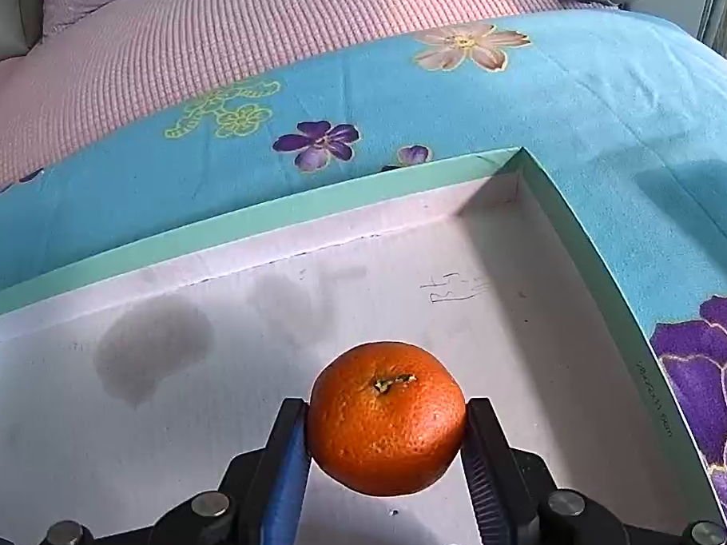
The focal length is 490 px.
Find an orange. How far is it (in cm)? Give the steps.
Position in the image: (385, 409)
Edges: (375, 494), (396, 342)
Apparent size = sqrt((396 - 375)^2 + (494 - 342)^2) = 153 px
Physical size: about 3.6 cm
Distance from the camera = focal length * physical size / apparent size = 490 * 3.6 / 153 = 11.5 cm
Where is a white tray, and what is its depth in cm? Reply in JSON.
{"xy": [101, 391], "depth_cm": 18.6}
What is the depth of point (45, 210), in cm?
27.4
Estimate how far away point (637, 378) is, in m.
0.145
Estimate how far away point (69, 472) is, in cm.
16.5
